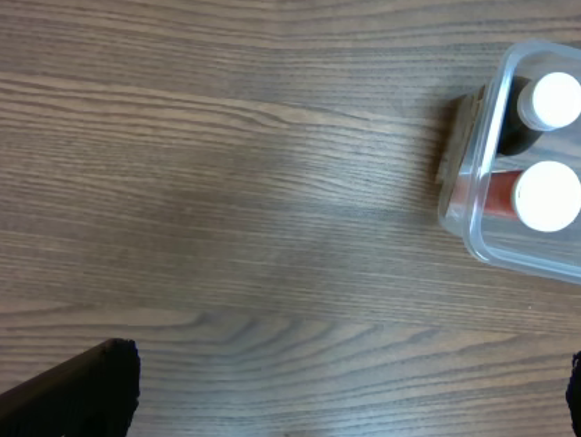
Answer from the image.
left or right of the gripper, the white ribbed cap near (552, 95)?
Pretty sure it's right.
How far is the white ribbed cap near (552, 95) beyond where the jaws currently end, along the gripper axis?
Approximately 171 millimetres.
